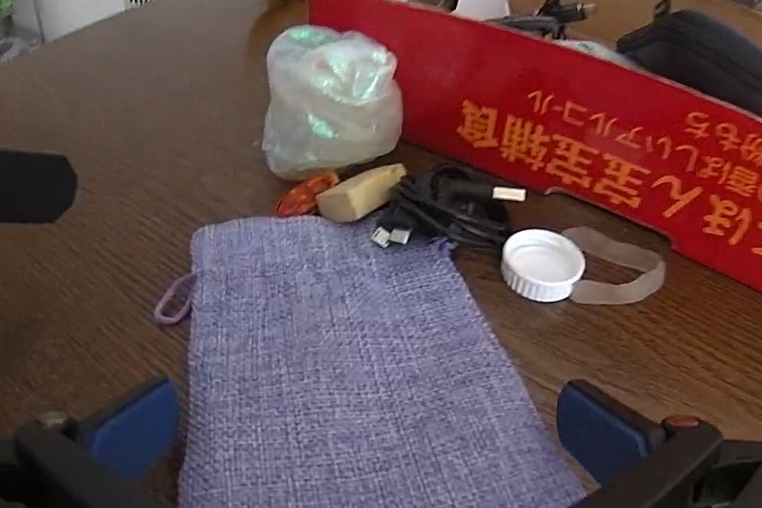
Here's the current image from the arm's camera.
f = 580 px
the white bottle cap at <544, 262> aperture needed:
1.2 inches
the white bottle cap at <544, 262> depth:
8.0 inches
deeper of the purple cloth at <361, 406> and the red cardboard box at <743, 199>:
the red cardboard box
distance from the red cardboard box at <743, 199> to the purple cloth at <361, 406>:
6.3 inches
